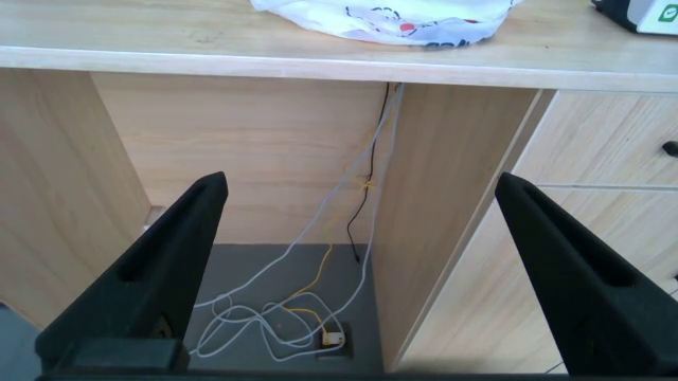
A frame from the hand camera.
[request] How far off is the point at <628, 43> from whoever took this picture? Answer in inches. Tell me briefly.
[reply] Estimated at 14.7in.
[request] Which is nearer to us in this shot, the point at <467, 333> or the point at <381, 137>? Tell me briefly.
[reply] The point at <467, 333> is in front.
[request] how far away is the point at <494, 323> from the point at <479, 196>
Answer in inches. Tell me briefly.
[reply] That's roughly 14.8in.
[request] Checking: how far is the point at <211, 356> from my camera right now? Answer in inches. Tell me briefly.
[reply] It's roughly 39.9in from the lens.
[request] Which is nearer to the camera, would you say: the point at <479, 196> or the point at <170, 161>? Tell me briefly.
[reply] The point at <479, 196> sits closer.
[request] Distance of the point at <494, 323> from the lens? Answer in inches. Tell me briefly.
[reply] I'd estimate 28.1in.
